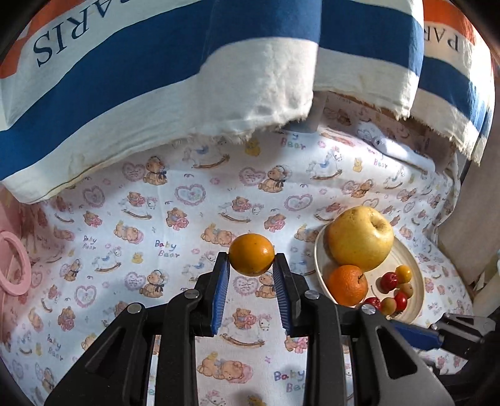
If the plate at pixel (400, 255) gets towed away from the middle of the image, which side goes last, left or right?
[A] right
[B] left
[B]
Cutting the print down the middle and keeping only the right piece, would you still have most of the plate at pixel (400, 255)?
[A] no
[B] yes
[B]
